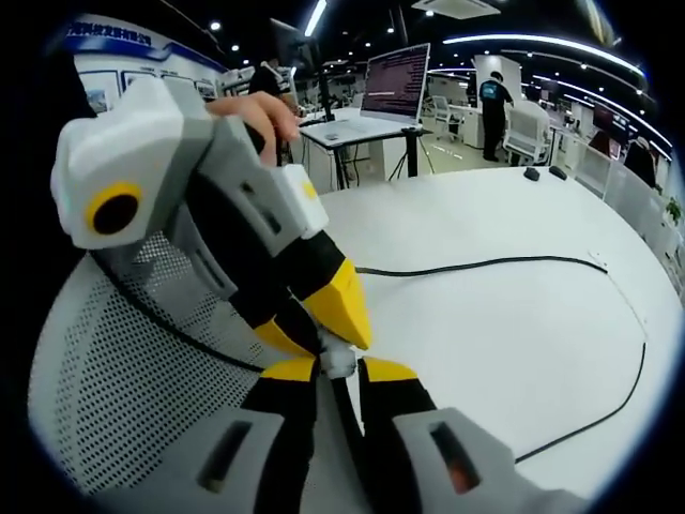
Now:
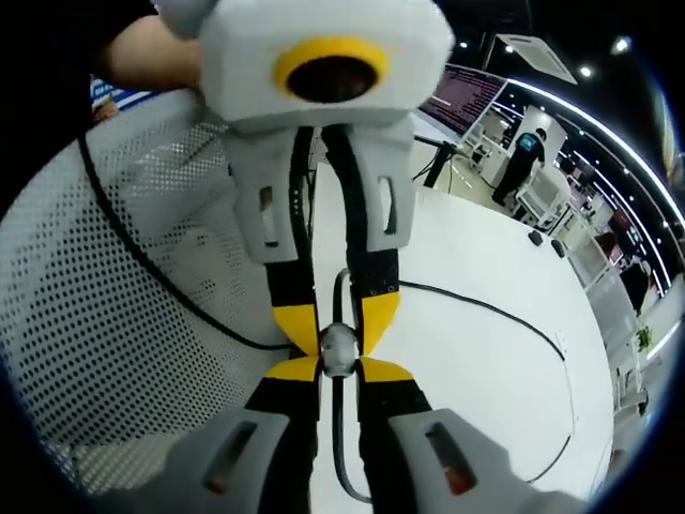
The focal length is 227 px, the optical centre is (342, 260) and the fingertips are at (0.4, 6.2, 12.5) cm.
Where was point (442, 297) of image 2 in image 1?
[456, 272]
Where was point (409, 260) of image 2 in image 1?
[410, 253]
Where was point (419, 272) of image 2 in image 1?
[424, 260]
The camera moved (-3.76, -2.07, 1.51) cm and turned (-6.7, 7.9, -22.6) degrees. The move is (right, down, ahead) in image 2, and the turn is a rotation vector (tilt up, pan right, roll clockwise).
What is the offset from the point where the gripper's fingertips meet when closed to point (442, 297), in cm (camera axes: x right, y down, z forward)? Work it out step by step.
Match in image 1: (456, 272)
Lens distortion: small
Without the rotation = (456, 272) rotated by (6.7, -7.9, 22.6) degrees = (412, 280)
Disparity in x = 412 - 442 = -30 px
Pixels from centre = 412 - 342 = 70 px
Depth = (focal length · move right - pixels from centre · move ahead) / disparity = (227 · (-3.76) - 70 · 1.51) / (-30) = (-853.52 - 105.7) / (-30) = -959.22 / (-30) = 32.0 cm
Right of the camera ≈ 15.3 cm
Down from the camera ≈ 5.7 cm
From the fingertips = (right, down, depth) - fingertips = (15.3, 5.7, 32.0) - (0.4, 6.2, 12.5) = (14.9, -0.5, 19.5) cm
Between the fingers? no
